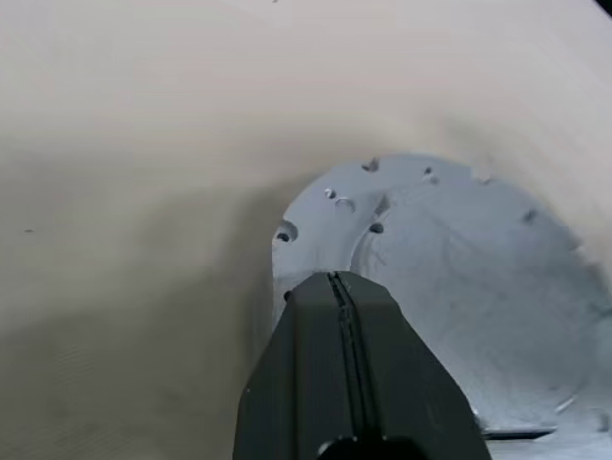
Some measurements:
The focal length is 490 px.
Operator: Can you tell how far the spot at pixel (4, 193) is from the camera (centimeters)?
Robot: 11.7
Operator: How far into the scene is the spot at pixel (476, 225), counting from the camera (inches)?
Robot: 5.4
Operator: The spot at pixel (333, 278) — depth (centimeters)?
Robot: 9.0
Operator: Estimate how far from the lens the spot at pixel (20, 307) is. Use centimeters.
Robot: 10.5
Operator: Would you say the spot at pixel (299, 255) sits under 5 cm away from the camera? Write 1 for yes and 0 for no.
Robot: 0
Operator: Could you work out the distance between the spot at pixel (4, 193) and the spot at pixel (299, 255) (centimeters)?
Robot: 7.4
